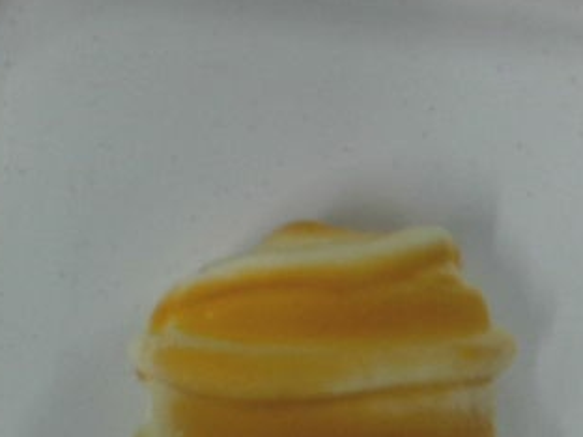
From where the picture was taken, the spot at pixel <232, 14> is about 16.3 centimetres away.
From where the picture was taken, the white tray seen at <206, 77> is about 16.4 centimetres away.
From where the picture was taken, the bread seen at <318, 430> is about 13.4 centimetres away.
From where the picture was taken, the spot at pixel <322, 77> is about 16.6 centimetres away.
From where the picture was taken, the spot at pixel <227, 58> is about 16.4 centimetres away.
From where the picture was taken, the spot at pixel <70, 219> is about 16.5 centimetres away.
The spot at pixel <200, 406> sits 13.8 centimetres from the camera.
